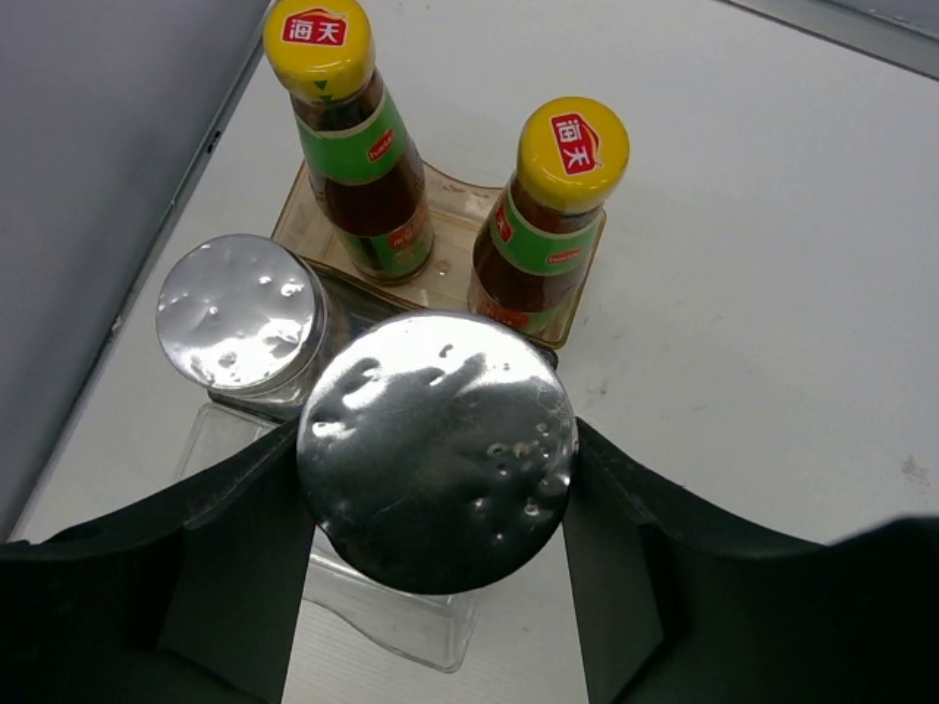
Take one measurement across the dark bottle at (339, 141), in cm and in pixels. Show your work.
Real size ≈ 3.9 cm
Opposite edges: (304, 155), (401, 118)
Size in pixels = √((401 − 304)² + (155 − 118)²) = 104 px
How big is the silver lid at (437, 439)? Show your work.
Real size ≈ 5.5 cm
Opposite edges: (424, 591), (448, 312)
Size in pixels = √((448 − 424)² + (591 − 312)²) = 280 px
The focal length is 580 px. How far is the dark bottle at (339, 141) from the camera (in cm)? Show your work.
Distance = focal length × real size ÷ size in pixels = 580 × 3.9 ÷ 104 = 21.8 cm
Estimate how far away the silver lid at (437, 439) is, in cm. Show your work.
Distance = focal length × real size ÷ size in pixels = 580 × 5.5 ÷ 280 = 11.4 cm
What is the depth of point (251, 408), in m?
0.285
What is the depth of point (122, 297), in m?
0.394
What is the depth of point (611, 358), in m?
0.353
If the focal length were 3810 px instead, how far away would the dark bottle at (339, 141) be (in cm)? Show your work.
Distance = focal length × real size ÷ size in pixels = 3810 × 3.9 ÷ 104 = 142.9 cm
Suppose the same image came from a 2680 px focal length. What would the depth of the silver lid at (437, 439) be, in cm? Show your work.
Distance = focal length × real size ÷ size in pixels = 2680 × 5.5 ÷ 280 = 52.6 cm
